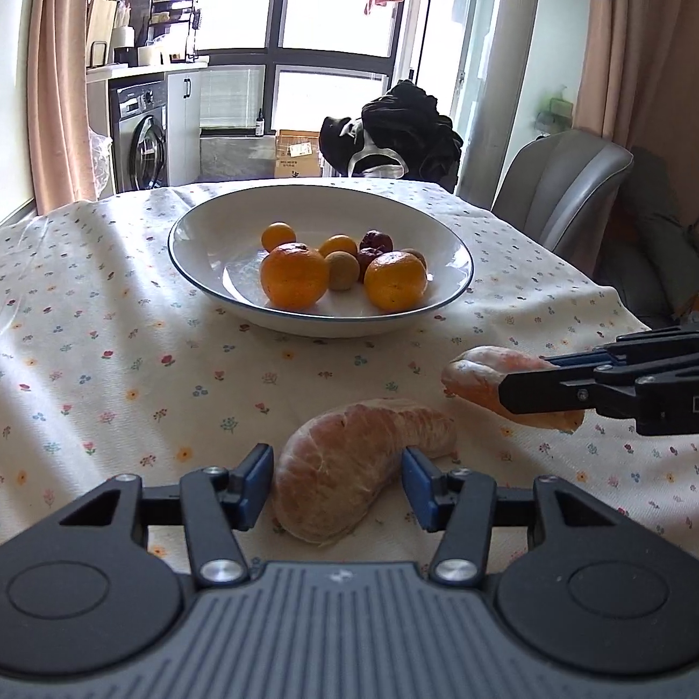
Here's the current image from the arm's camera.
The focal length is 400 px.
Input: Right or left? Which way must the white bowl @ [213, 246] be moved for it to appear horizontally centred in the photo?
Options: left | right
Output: right
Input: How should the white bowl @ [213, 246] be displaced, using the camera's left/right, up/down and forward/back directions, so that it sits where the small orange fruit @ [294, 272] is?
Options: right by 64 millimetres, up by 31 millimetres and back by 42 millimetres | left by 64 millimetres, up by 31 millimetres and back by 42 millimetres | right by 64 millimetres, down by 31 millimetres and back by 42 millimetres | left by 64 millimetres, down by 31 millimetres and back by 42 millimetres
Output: right by 64 millimetres, down by 31 millimetres and back by 42 millimetres
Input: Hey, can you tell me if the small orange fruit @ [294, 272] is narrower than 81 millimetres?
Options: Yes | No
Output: Yes
